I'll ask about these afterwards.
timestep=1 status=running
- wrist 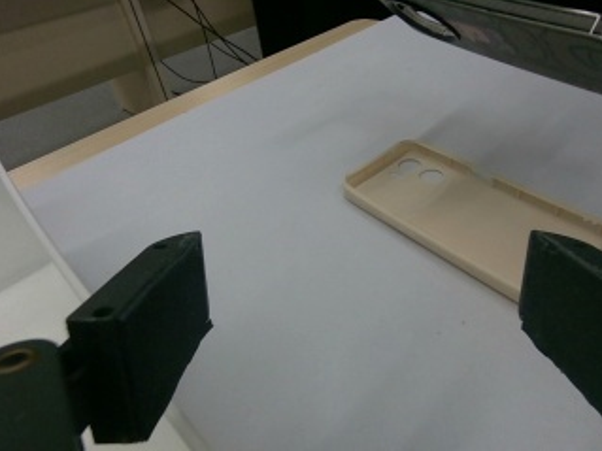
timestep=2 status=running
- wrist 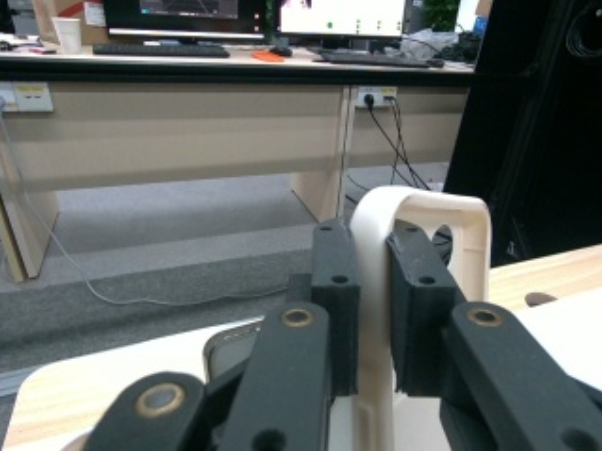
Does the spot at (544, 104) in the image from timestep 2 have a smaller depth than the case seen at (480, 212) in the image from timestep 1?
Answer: Nope.
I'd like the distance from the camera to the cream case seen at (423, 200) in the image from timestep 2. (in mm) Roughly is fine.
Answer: 117 millimetres.
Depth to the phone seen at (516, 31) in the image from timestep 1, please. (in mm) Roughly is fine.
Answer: 205 millimetres.
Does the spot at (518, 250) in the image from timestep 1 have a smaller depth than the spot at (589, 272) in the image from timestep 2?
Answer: Yep.
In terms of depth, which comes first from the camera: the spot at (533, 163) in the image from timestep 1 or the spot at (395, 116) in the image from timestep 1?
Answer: The spot at (533, 163) in the image from timestep 1.
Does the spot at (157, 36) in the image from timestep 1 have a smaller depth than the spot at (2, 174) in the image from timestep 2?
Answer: Nope.
